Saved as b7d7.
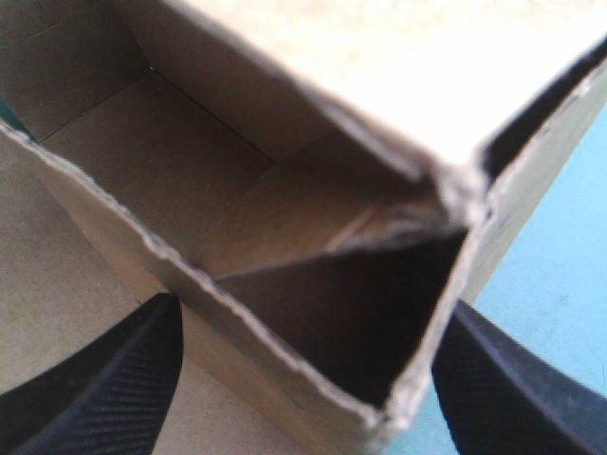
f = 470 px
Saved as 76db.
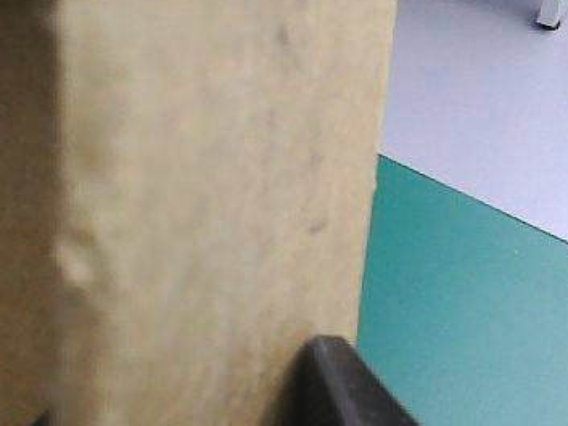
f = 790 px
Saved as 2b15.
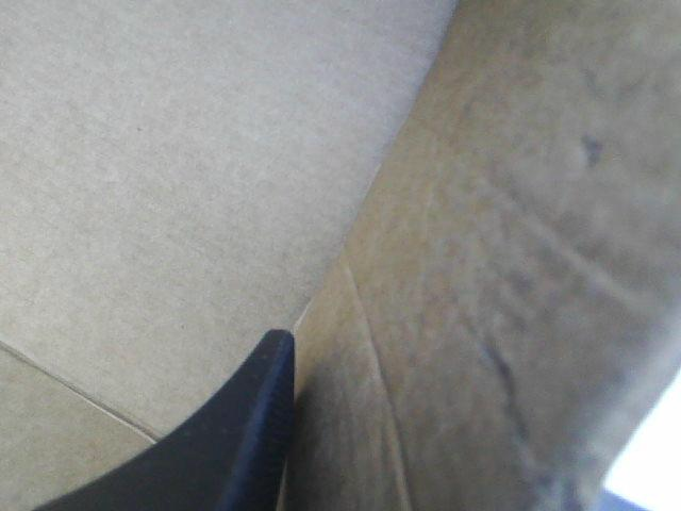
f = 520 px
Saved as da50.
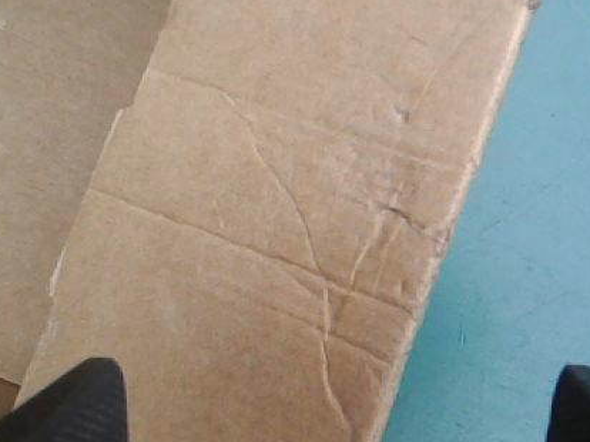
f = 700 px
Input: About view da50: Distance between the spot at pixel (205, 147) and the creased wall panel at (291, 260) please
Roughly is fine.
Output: About 4 centimetres, straight-line.
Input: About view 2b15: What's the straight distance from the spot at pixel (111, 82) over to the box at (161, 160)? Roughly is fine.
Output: approx 4 centimetres
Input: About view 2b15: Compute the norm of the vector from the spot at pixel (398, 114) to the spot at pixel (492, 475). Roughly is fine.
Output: It's about 15 centimetres.
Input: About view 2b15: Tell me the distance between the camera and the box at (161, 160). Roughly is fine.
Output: The depth is 21 centimetres.
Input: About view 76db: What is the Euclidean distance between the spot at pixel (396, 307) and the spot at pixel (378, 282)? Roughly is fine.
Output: Roughly 3 centimetres in a straight line.
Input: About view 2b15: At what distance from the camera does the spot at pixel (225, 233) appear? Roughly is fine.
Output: Close to 21 centimetres.
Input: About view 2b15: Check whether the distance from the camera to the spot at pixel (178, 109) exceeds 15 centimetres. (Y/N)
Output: Y
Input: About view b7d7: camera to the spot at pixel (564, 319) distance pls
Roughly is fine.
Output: The depth is 25 centimetres.
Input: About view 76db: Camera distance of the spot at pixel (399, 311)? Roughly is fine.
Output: Depth: 64 centimetres.
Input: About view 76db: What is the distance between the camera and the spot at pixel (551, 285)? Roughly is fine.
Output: About 66 centimetres.
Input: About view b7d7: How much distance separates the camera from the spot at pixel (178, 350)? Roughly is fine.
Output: Estimated at 12 centimetres.
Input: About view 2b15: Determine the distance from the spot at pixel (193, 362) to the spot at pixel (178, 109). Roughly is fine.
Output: roughly 10 centimetres
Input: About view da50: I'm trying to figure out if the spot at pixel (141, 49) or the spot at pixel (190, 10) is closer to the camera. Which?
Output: The spot at pixel (190, 10) is closest.
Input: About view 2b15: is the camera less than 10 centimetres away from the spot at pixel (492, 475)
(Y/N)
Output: Y
